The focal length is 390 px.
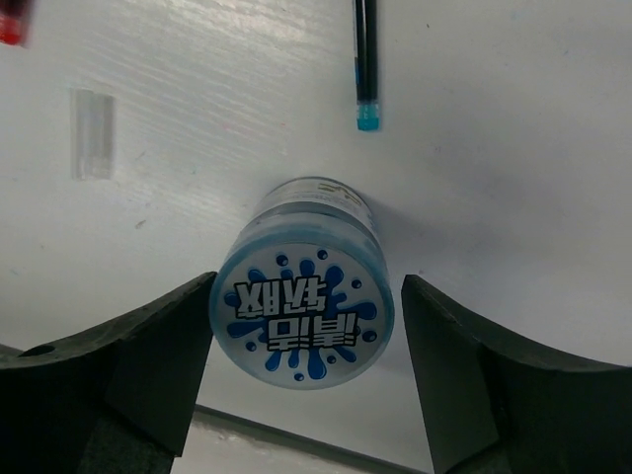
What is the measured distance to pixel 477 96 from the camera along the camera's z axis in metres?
0.167

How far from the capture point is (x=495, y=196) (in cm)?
18.3

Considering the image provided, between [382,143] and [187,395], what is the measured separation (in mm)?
128

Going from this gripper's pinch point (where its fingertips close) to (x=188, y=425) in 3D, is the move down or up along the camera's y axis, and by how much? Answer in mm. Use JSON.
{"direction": "down", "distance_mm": 41}

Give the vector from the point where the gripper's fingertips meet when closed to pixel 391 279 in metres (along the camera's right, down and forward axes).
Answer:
(0.041, 0.005, 0.053)

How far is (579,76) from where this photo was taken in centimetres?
16.2

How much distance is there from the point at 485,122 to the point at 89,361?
0.169m

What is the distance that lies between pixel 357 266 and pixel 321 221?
0.020 metres

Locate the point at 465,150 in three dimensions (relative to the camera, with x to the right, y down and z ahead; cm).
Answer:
(6.4, -3.8, 17.6)

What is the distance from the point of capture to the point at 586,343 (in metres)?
0.212

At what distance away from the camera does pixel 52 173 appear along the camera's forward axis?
0.188m

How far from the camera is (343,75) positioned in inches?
6.54

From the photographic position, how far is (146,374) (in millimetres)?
92

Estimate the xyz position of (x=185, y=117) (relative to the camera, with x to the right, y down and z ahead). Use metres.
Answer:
(-0.063, -0.053, 0.175)

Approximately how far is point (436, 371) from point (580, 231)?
13.1 centimetres

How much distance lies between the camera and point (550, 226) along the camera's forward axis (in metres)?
0.187

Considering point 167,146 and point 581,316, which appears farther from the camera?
point 581,316

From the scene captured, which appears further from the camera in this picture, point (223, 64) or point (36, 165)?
point (36, 165)

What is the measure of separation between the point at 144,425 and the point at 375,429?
0.613 ft

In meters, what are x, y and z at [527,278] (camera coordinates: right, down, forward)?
(0.105, 0.023, 0.199)

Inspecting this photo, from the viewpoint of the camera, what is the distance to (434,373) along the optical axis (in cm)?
10.8

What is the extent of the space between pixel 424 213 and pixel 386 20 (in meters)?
0.087

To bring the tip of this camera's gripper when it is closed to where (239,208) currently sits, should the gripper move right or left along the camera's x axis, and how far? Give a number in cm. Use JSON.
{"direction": "left", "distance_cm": 3.6}

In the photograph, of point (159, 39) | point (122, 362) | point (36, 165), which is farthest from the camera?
point (36, 165)

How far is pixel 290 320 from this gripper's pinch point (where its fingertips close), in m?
0.022

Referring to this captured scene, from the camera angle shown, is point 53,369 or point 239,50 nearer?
point 53,369

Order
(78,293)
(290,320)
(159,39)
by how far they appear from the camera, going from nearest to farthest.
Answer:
(290,320) < (159,39) < (78,293)
